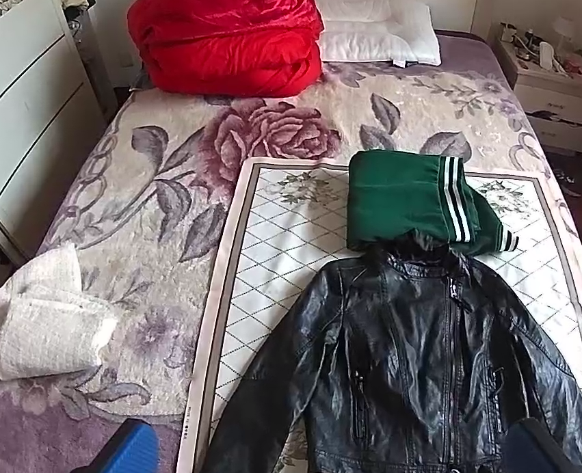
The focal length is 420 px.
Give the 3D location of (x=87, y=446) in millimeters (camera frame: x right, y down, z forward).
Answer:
(-410, 390, 669)

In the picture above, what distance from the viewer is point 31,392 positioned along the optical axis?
0.74 meters

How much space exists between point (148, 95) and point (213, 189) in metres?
0.64

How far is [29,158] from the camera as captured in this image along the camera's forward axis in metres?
1.54

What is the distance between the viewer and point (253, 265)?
36.20 inches

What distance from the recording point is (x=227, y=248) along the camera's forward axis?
95.8cm

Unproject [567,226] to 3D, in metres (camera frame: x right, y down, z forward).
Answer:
(0.734, -0.050, 0.941)

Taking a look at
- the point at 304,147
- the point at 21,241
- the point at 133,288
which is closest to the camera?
the point at 133,288

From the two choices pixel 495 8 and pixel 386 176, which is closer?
pixel 386 176

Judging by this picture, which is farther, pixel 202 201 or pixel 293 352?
pixel 202 201

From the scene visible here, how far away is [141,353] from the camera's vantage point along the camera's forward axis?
0.80m

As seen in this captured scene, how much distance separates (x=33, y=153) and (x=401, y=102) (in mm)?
1506

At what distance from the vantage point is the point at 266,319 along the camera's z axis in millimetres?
828

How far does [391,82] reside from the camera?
1395 mm

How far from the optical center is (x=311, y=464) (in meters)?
0.63

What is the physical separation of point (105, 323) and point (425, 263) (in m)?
0.70

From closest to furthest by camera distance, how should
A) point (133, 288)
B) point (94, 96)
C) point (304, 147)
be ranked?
point (133, 288) → point (304, 147) → point (94, 96)

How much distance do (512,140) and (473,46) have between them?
70.4 cm

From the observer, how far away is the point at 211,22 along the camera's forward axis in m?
1.20

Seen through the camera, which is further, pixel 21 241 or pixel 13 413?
pixel 21 241

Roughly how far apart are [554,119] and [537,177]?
88.9 cm

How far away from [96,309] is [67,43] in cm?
154.7

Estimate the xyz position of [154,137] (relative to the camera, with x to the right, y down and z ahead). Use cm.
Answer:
(-44.2, -32.9, 127.6)
